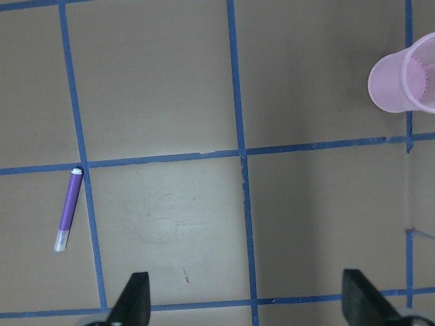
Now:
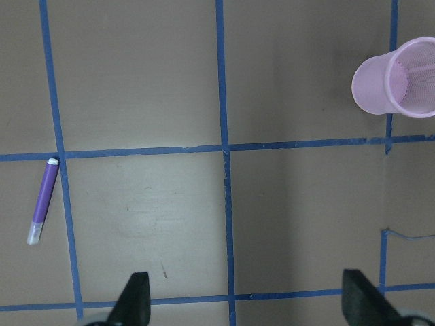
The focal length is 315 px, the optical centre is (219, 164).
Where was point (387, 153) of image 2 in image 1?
[408, 152]
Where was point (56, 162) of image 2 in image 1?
[79, 172]
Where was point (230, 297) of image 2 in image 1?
[253, 302]
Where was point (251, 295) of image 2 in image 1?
[273, 300]
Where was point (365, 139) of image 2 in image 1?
[384, 138]
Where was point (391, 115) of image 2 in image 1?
[411, 113]
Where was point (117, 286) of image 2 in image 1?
hidden
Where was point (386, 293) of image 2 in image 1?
[414, 295]
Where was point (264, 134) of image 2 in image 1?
[280, 137]
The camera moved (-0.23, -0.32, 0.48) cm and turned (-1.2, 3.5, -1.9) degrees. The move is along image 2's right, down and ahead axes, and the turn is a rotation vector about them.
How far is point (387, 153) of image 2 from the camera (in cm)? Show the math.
Match in image 1: (408, 152)
Lens distortion: small
Corrected for the turn = (408, 152) rotated by (1.2, -3.5, 1.9) degrees = (383, 152)
Parallax in x = 383 - 387 = -4 px, too small to triangulate
Estimated depth ≈ 46.9 cm
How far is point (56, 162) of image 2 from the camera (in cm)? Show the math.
Match in image 1: (79, 172)
Lens distortion: small
Corrected for the turn = (79, 172) rotated by (1.2, -3.5, 1.9) degrees = (55, 160)
Parallax in y = 160 - 162 = -2 px, too small to triangulate
Estimated depth ≈ 45.6 cm
